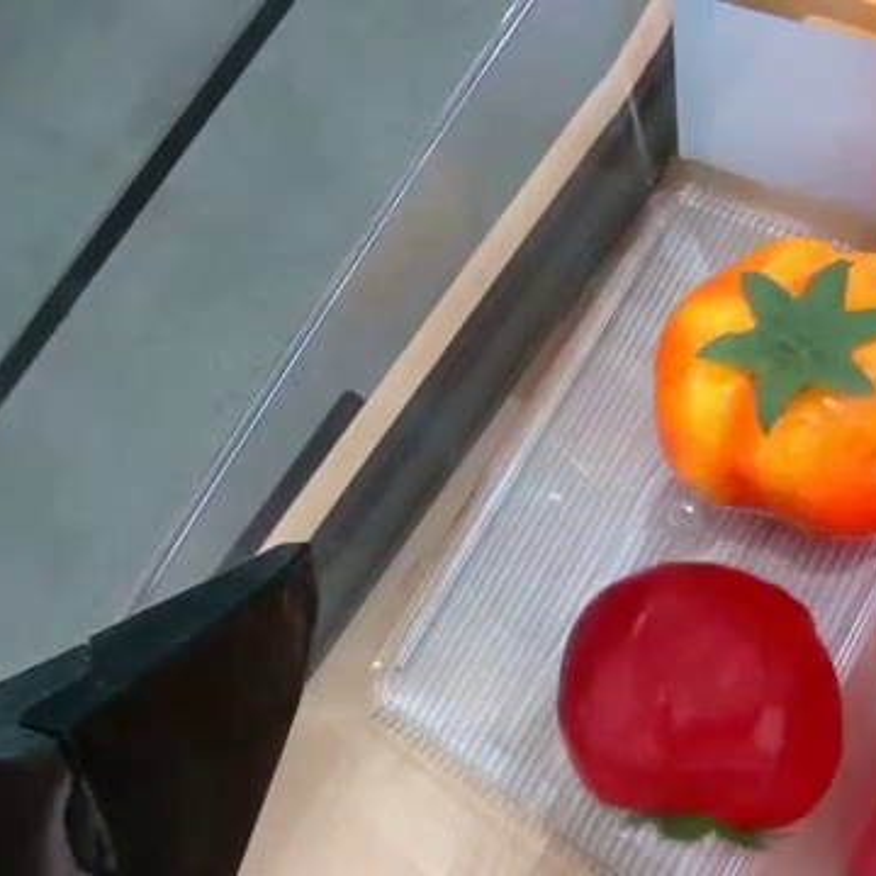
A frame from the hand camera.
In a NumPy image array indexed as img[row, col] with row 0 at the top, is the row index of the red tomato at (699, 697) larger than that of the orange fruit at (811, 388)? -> Yes
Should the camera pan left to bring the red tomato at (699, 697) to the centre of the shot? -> No
